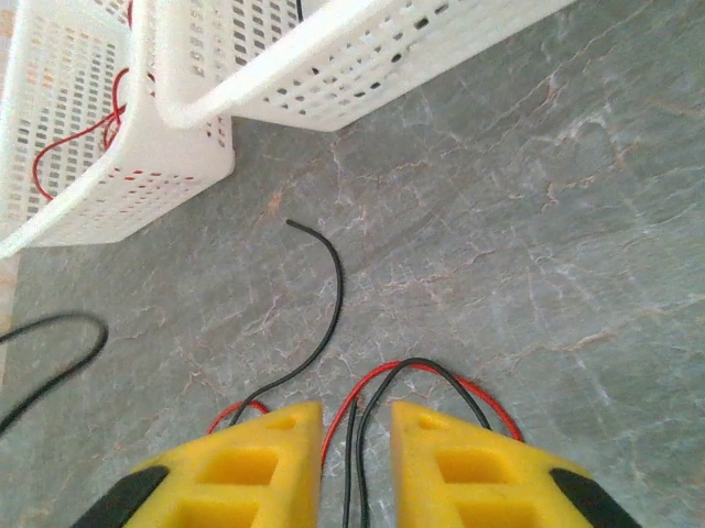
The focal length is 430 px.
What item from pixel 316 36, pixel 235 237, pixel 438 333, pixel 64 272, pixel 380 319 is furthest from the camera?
pixel 64 272

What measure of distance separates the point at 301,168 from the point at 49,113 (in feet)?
1.071

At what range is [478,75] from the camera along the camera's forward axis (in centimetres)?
23.7

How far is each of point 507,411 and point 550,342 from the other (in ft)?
0.123

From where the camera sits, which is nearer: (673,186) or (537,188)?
(673,186)

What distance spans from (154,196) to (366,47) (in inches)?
8.83

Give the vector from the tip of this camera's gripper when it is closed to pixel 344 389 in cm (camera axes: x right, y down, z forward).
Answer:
(-0.8, 4.1, 15.8)

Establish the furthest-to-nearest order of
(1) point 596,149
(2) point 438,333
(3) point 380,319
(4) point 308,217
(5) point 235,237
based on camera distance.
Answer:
(5) point 235,237
(4) point 308,217
(3) point 380,319
(2) point 438,333
(1) point 596,149

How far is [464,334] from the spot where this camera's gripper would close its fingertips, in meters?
0.133

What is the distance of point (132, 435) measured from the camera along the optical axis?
374mm

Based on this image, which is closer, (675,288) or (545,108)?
(675,288)

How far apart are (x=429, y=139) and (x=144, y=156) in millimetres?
181

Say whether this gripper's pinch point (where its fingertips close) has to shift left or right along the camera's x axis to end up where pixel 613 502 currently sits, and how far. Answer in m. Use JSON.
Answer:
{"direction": "right", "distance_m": 0.034}

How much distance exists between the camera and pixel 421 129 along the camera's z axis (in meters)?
0.253

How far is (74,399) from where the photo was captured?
1.484 feet

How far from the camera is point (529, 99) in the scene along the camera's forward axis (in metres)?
0.217

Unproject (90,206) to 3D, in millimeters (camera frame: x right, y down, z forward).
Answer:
(-199, -41, 320)

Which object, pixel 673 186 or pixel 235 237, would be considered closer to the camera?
pixel 673 186

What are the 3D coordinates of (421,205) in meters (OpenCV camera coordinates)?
(0.036, -0.031, 0.244)

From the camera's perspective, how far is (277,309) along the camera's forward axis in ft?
0.973

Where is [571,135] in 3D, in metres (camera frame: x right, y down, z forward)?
(0.101, -0.059, 0.202)

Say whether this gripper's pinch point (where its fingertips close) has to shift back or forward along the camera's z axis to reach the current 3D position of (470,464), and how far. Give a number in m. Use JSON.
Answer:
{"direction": "back", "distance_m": 0.022}

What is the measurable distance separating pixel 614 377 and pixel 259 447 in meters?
0.161

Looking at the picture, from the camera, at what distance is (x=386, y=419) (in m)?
0.232

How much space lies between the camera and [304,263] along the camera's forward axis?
11.37 inches

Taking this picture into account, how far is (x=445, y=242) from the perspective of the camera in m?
0.231

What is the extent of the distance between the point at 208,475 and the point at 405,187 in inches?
8.18
